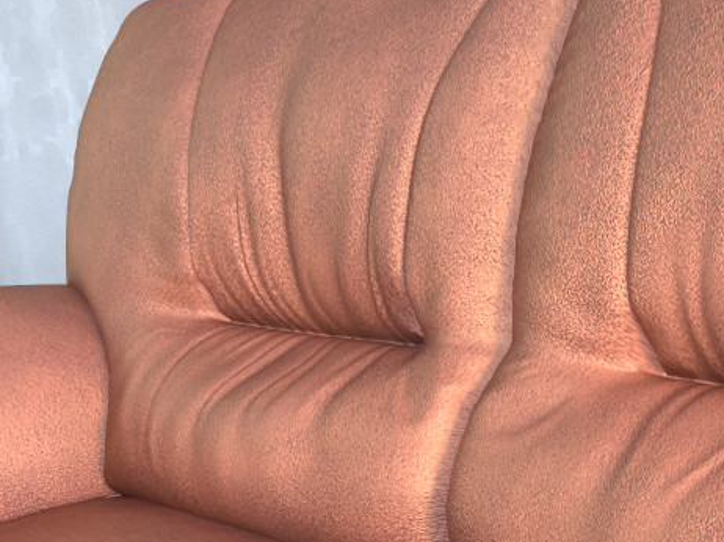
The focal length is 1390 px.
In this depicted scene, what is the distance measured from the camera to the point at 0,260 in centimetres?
390

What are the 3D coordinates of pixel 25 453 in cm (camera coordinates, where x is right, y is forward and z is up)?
(-35, 142, -19)

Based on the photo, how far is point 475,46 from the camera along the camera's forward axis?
118 cm

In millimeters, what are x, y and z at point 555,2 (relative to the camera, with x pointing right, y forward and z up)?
(155, 1163, 217)

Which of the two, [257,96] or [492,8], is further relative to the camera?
[257,96]

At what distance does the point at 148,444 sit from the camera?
1.32 m

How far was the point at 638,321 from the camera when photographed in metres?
1.03

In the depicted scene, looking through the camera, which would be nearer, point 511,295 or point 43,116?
point 511,295

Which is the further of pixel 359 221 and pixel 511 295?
pixel 359 221

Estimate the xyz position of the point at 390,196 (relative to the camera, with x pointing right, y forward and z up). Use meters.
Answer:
(0.02, 1.19, 0.06)

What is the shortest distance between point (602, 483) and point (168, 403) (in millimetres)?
508

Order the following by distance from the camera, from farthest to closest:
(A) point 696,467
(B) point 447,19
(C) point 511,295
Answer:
(B) point 447,19 → (C) point 511,295 → (A) point 696,467

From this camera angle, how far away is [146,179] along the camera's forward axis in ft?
4.79

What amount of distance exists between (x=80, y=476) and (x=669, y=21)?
779mm

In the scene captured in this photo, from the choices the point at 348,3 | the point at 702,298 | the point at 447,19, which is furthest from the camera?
the point at 348,3

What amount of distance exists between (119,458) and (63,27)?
2.25 meters

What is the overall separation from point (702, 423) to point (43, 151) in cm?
290

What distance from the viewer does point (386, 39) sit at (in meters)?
1.25

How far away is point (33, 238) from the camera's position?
3.74 m

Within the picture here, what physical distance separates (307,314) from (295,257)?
0.22 ft

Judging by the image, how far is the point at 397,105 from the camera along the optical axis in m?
1.21

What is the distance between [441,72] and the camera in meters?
1.20

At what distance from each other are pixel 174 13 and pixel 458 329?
605 mm
